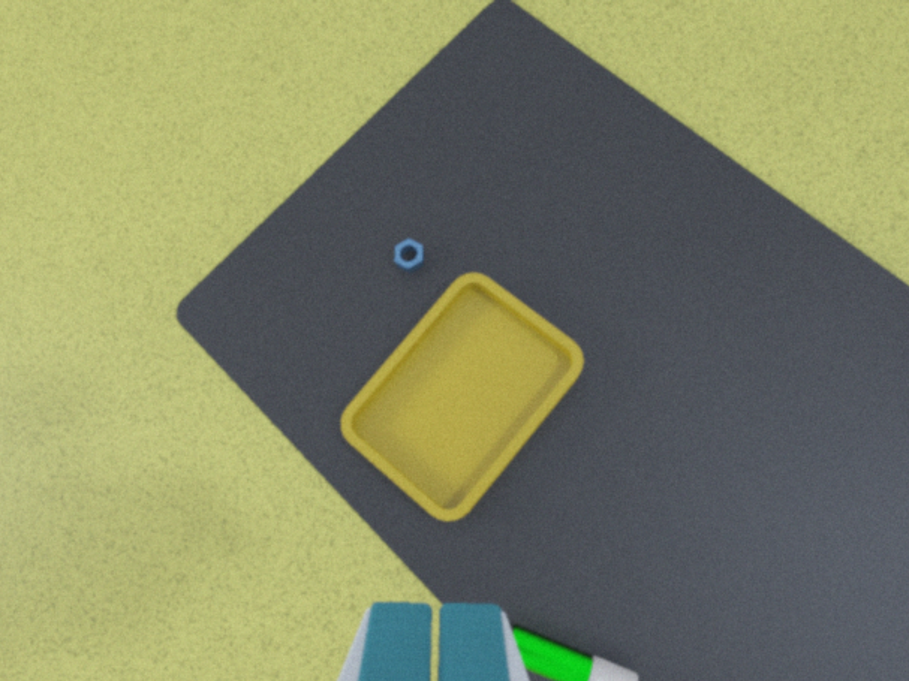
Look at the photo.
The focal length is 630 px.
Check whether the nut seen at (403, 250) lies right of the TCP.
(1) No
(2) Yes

1

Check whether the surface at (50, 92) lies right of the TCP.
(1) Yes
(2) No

2

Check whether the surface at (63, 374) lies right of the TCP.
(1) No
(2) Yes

1

